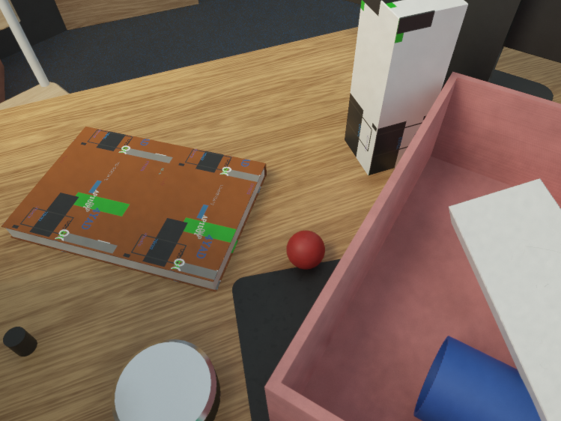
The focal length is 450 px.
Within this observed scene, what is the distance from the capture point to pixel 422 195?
1.715 feet

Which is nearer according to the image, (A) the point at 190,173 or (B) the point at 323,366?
(B) the point at 323,366

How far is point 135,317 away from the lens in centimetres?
44.1

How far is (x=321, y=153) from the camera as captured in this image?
57.6cm

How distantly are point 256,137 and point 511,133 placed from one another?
0.30 meters

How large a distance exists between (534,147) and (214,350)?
15.57 inches

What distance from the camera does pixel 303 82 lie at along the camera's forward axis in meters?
0.67

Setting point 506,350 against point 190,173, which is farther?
point 190,173

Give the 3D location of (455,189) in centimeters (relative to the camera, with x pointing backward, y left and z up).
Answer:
(-52.8, -20.8, 2.5)

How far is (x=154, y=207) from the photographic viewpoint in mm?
499

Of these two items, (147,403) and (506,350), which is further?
(506,350)

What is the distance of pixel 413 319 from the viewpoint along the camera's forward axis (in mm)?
428

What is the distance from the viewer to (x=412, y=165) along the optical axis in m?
0.43

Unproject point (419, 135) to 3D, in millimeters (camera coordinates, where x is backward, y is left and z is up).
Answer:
(-417, -130, 71)

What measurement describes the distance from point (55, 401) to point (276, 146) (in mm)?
369

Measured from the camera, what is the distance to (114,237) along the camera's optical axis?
47.4 cm

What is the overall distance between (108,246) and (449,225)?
0.37 metres
